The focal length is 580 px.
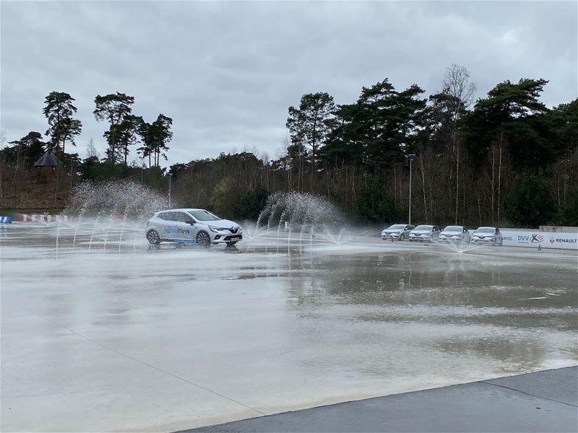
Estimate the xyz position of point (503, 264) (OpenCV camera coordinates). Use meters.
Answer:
(8.29, 1.85, 22.25)

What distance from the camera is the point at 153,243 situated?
95.7 ft

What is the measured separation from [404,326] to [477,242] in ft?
104

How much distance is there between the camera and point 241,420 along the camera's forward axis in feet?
16.9

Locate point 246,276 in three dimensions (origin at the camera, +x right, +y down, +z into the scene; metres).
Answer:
(-1.23, 1.71, 16.55)

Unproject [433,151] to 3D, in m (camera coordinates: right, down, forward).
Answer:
(18.08, -8.16, 72.00)

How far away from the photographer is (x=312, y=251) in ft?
94.2

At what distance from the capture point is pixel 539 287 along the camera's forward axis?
49.3ft

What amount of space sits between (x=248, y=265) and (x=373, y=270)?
4.21m

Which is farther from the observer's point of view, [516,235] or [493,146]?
[493,146]

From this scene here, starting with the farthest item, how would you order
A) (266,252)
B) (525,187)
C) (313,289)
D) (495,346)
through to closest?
(525,187)
(266,252)
(313,289)
(495,346)

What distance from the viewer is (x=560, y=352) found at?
784 cm

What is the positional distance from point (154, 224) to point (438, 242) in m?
21.8

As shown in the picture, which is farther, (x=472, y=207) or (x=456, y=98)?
(x=456, y=98)

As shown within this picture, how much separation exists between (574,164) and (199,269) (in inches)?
1893

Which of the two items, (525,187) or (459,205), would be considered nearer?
(525,187)

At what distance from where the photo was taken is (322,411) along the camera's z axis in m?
5.33

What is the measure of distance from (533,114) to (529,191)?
51.1 ft

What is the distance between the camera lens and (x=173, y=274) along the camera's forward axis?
54.3ft

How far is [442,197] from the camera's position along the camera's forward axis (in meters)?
62.0

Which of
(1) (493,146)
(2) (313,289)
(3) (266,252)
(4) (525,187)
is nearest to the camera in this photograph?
(2) (313,289)

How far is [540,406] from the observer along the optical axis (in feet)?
18.0

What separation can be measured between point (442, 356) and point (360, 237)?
41.2m
